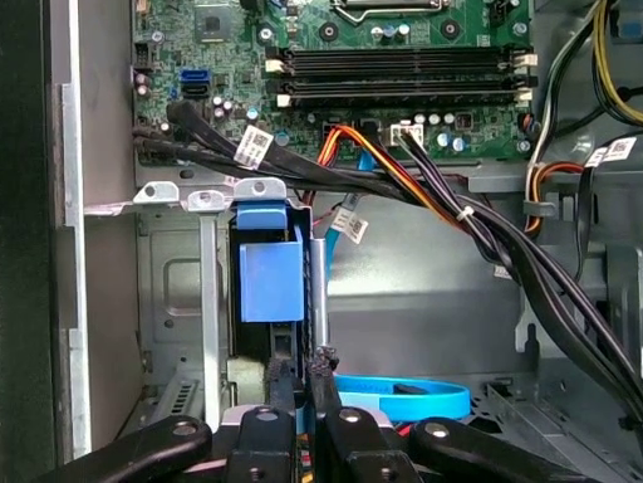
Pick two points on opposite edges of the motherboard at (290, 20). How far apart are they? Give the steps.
Physical span ≈ 24.5 cm
Edges: (133, 20), (529, 20)
Span in the image = 529 - 133 = 396 px
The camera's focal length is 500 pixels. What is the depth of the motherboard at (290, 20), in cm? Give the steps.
Depth = focal length · physical span / span in the image = 500 · 24.5 / 396 = 30.9 cm
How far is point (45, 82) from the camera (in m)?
0.148
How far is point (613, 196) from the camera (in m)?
0.236
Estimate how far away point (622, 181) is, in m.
0.225
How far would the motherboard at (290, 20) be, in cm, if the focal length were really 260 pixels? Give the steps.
Depth = focal length · physical span / span in the image = 260 · 24.5 / 396 = 16.1 cm
